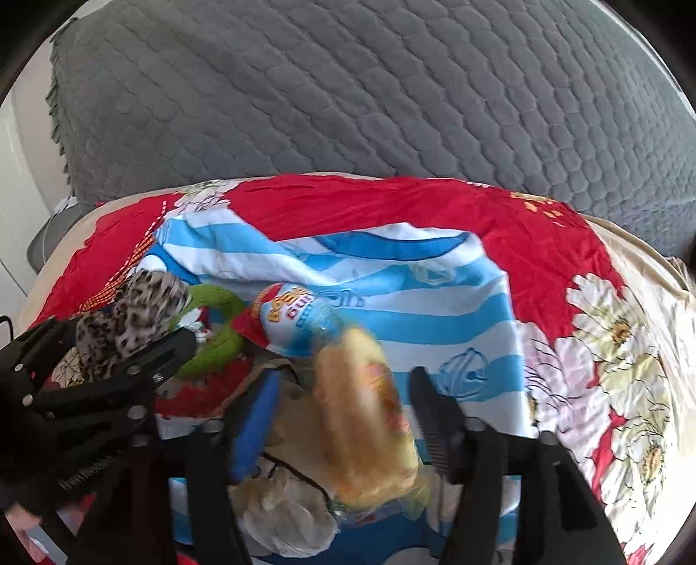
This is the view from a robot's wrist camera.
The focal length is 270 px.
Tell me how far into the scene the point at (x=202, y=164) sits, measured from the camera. The point at (x=202, y=164) appears at a camera distance of 37.0 centimeters.
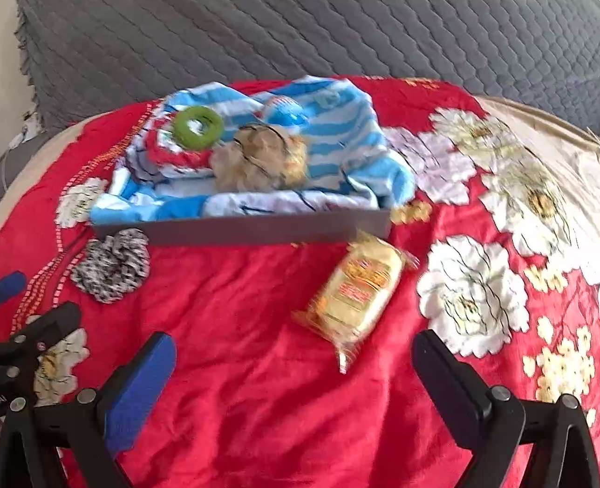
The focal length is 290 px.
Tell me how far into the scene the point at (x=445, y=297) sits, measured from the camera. The point at (x=445, y=297) appears at a camera distance of 19.6 centimeters.
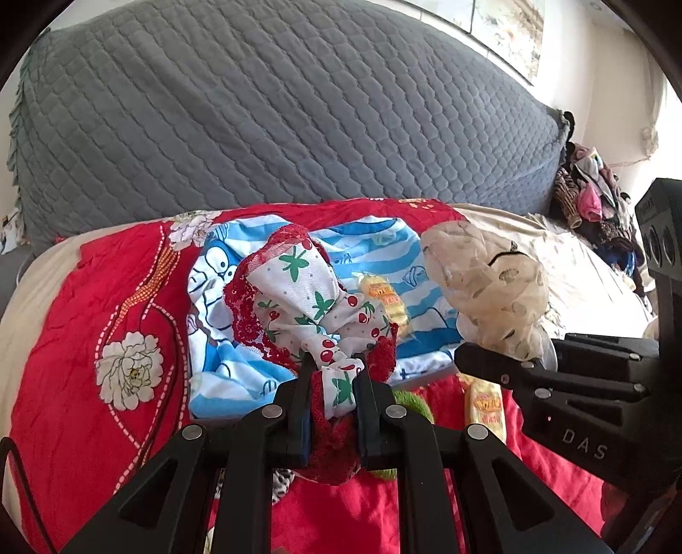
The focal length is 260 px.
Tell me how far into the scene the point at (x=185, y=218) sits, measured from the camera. The point at (x=185, y=218) appears at a camera distance of 40.9 centimeters.
